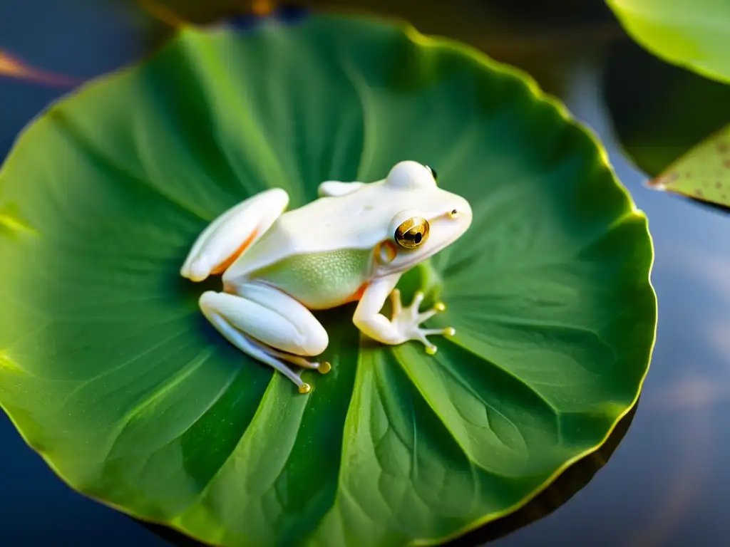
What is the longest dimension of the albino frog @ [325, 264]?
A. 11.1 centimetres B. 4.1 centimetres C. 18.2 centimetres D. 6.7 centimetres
B
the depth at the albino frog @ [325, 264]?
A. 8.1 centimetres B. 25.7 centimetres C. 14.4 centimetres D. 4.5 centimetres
C
